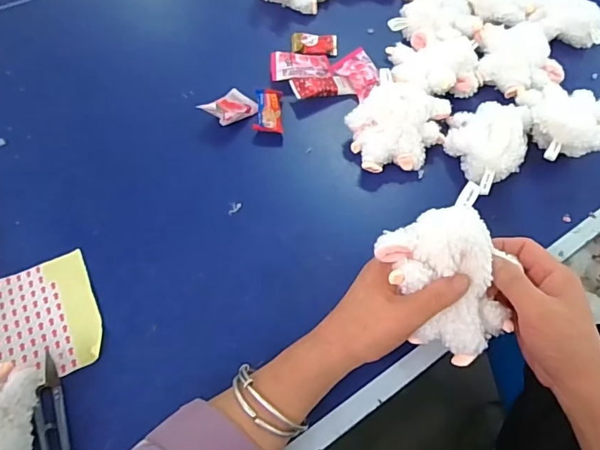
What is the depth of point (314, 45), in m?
0.65
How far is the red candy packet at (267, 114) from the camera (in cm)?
58.4
